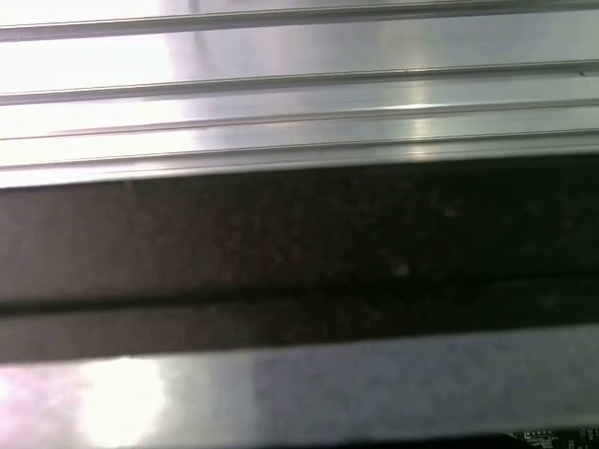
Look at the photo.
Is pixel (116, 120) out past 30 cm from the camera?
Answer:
no
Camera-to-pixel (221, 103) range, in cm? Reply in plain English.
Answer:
Roughly 20.5 cm from the viewpoint.
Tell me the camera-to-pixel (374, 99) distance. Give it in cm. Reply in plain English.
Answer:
Roughly 20.6 cm from the viewpoint.
